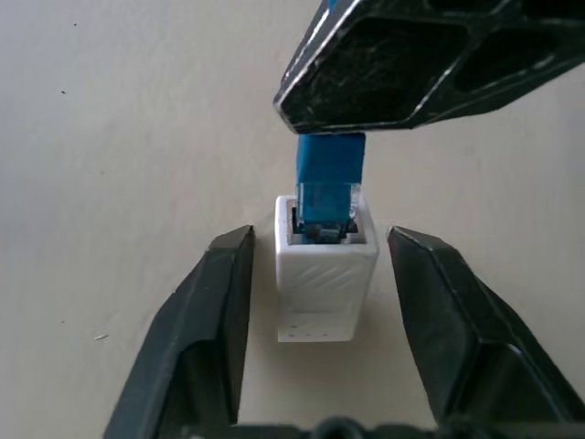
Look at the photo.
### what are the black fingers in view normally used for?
They are used to grip and hold objects.

### Ranking the point at x=259, y=130 and the point at x=315, y=196 by distance from the camera, which comes out farther? Use a full sentence.
As for the point at x=259, y=130 and the point at x=315, y=196, the farther away is the point at x=259, y=130.

### What depth would a depth sensor at the camera report for the white coupler at x=326, y=275? Round it. Use a full sentence.
From the viewpoint of this photo, the white coupler at x=326, y=275 is 9 centimetres away.

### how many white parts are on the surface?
just one

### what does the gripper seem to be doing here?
It seems to be lining up its fingers around a small part to grasp it.

